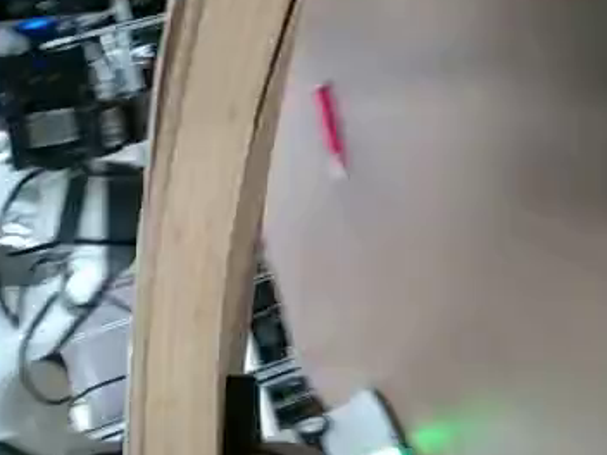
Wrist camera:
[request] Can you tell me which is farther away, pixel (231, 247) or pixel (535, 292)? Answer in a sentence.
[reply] Of pixel (231, 247) and pixel (535, 292), the camera is farther from pixel (535, 292).
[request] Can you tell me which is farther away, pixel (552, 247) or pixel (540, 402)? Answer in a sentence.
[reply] Of pixel (552, 247) and pixel (540, 402), the camera is farther from pixel (540, 402).
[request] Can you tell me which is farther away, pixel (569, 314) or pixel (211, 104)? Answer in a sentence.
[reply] Of pixel (569, 314) and pixel (211, 104), the camera is farther from pixel (569, 314).
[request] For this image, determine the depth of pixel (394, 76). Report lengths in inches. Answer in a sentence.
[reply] Pixel (394, 76) lies at roughly 27.1 in from the camera.
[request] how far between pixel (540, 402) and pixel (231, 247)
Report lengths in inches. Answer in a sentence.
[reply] A string stretched from pixel (540, 402) to pixel (231, 247) would measure 23.6 in.
